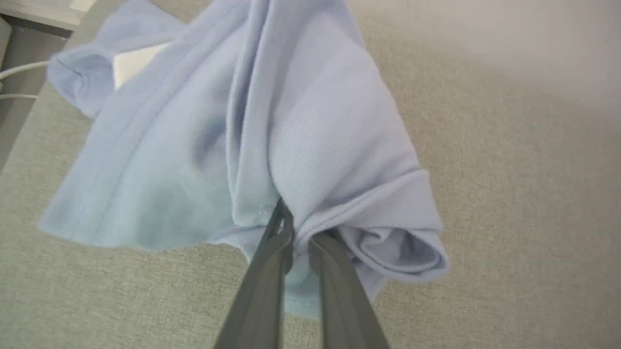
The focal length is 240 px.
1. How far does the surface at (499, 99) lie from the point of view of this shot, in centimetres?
approximately 23.2 cm
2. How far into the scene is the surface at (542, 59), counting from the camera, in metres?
approximately 0.318 m
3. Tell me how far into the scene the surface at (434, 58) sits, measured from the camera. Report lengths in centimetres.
approximately 23.6 cm
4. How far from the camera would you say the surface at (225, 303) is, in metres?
approximately 0.149 m
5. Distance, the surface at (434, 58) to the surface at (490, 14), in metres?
approximately 0.140 m
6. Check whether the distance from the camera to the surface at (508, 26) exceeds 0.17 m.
yep
